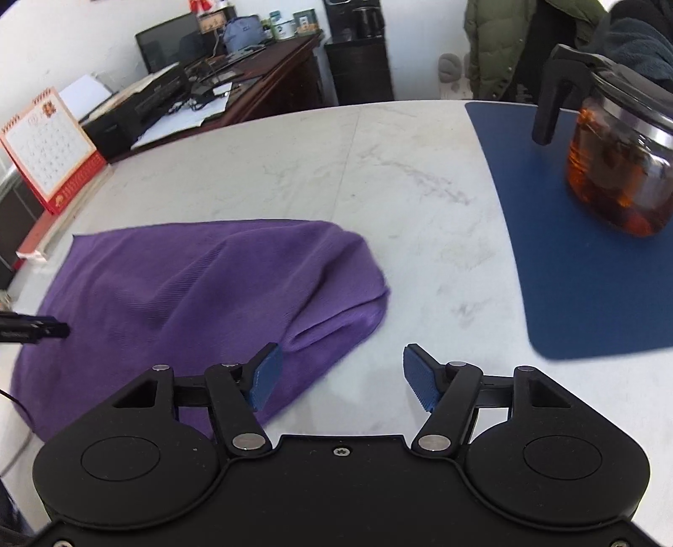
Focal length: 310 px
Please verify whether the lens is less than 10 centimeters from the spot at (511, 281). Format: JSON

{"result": false}

